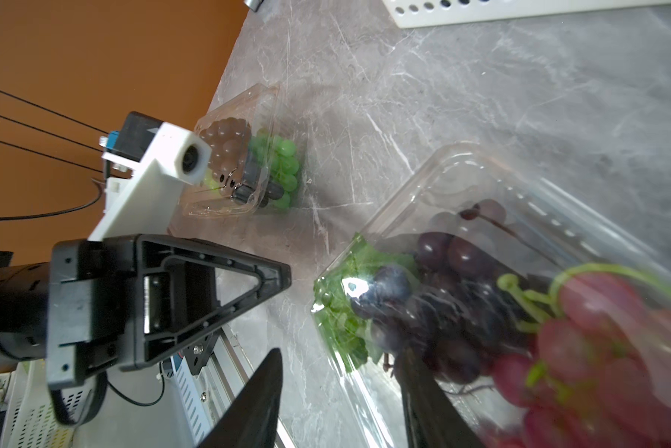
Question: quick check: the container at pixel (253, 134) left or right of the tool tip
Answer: left

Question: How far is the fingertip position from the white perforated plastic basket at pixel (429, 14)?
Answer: around 26.0 cm

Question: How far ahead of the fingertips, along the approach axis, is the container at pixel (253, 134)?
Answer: around 19.5 cm

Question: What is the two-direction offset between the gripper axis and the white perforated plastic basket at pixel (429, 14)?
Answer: right 7.5 cm, up 13.8 cm

